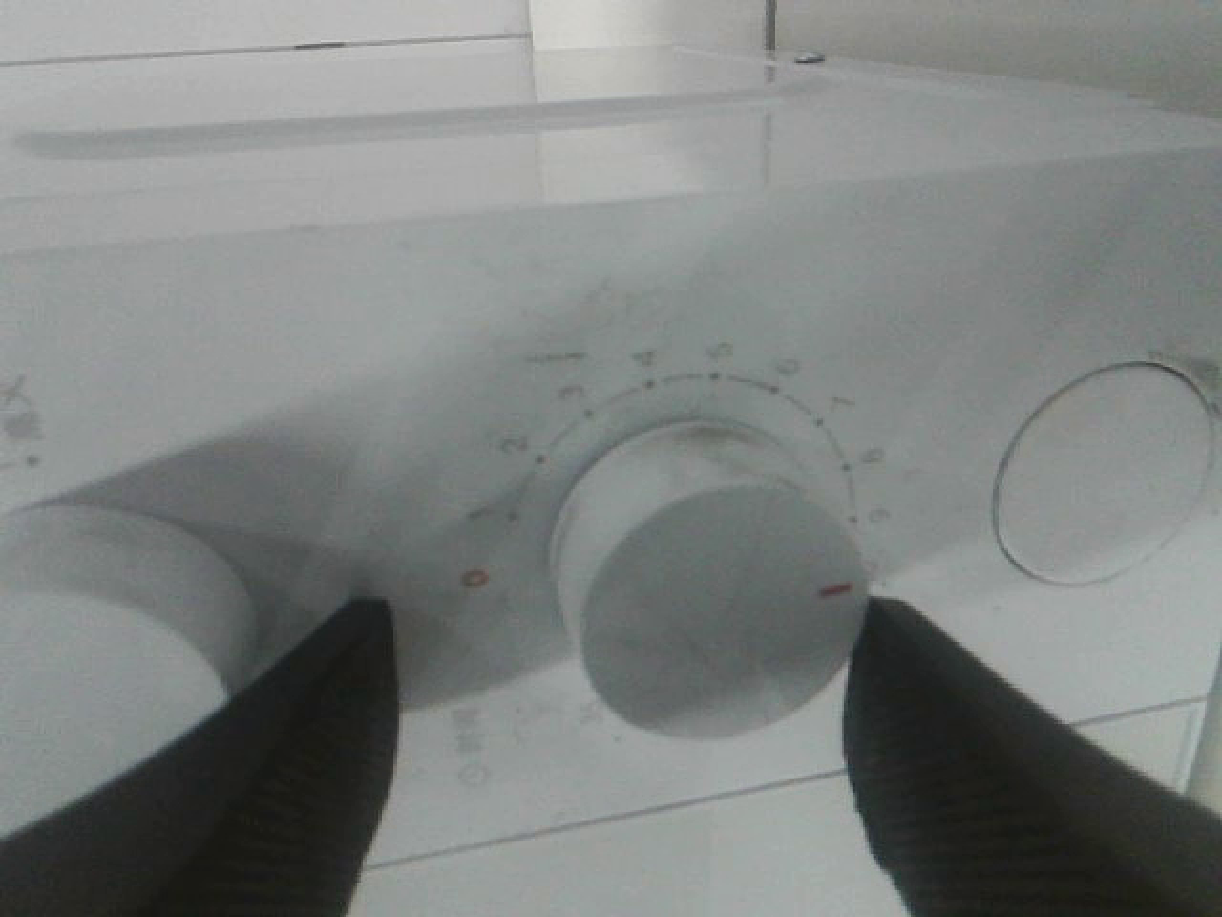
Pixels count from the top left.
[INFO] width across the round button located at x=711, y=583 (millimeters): 33
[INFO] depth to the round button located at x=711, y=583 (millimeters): 111
